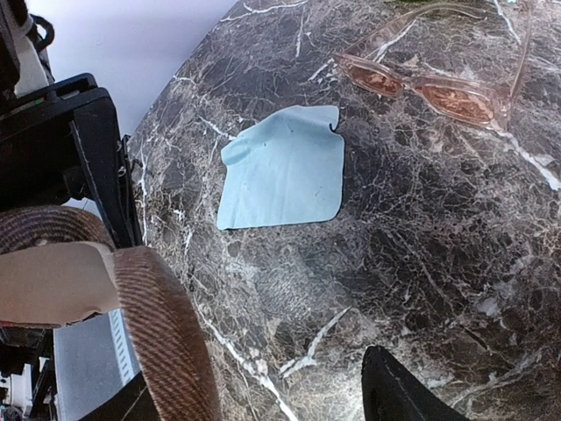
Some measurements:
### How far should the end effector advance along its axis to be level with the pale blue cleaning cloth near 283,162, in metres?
It's 0.20 metres.

